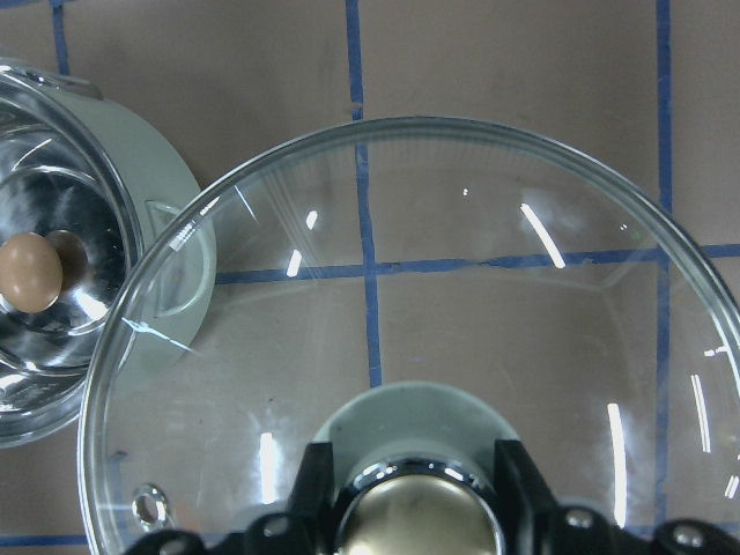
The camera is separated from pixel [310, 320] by 45.1 cm.
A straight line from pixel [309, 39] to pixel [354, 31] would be 3.6 cm long.
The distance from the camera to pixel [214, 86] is 43.3 cm.
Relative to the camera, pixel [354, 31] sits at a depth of 41.9 cm.
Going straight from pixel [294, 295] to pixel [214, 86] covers 18.1 cm.
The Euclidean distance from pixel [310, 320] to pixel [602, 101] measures 28.8 cm.
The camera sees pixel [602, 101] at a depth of 41.2 cm.
